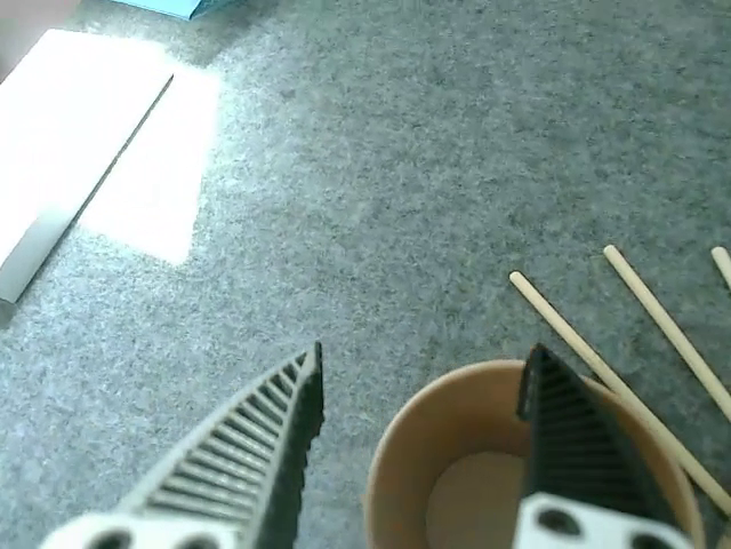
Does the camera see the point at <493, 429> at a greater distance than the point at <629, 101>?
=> no
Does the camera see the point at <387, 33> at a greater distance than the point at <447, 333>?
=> yes
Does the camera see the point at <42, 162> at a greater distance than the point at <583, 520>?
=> yes
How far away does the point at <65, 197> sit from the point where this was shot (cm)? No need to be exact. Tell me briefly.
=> The range from the camera to the point at <65, 197> is 30 cm.
